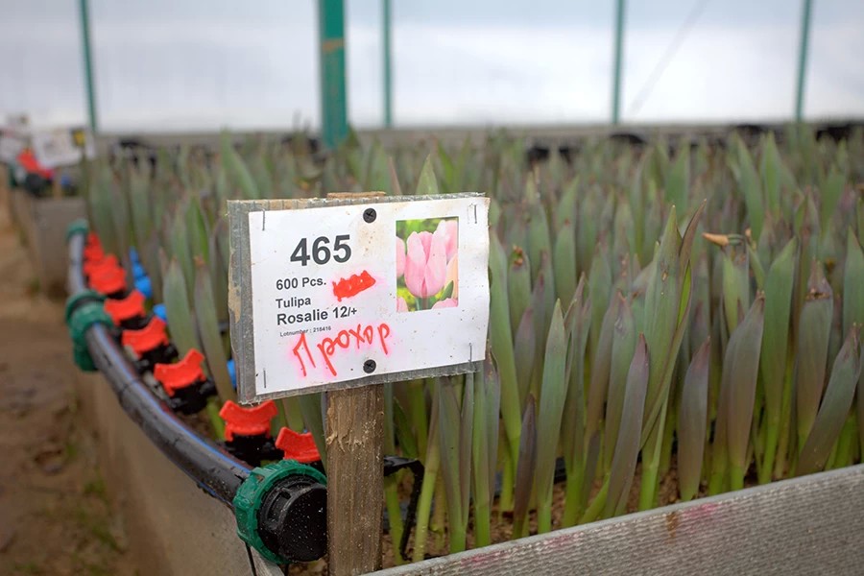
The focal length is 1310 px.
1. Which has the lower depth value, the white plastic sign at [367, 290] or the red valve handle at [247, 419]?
The closer one is the white plastic sign.
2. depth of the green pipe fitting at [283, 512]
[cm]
Looks like 110.3 centimetres.
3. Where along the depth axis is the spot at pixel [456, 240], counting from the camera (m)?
1.119 metres, roughly.
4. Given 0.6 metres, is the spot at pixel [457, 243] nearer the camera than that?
nope
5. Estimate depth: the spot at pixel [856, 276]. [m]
Approximately 1.348 metres.
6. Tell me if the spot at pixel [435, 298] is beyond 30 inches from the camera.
yep
